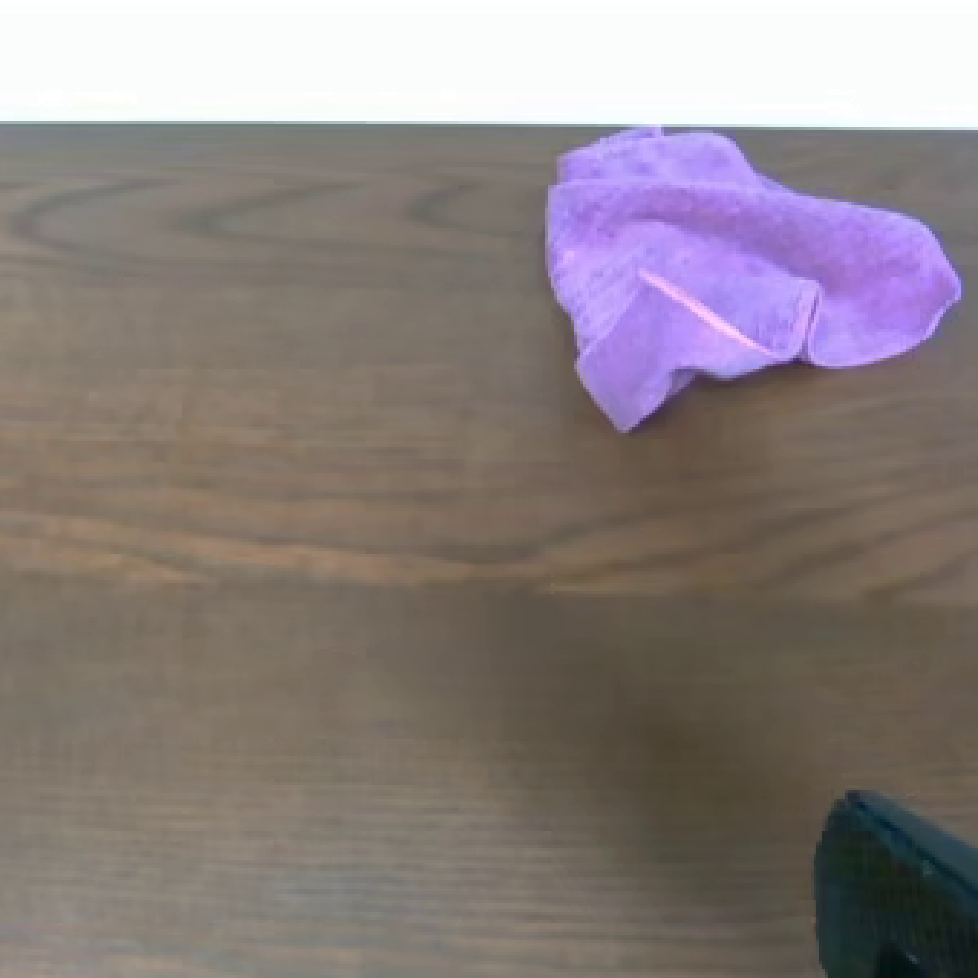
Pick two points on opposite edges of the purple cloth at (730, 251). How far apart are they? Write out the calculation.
Real size: about 16.6 cm
Opposite edges: (559, 299), (878, 210)
Size in pixels = sqrt((878 - 559)^2 + (299 - 210)^2) = 331 px
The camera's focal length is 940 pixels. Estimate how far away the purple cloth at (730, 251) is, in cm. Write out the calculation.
Distance = focal length * real size / size in pixels = 940 * 16.6 / 331 = 47.1 cm
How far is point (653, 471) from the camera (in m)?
0.44
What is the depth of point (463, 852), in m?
0.35
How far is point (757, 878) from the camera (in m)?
0.34
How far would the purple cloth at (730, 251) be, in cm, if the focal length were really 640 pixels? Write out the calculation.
Distance = focal length * real size / size in pixels = 640 * 16.6 / 331 = 32.1 cm
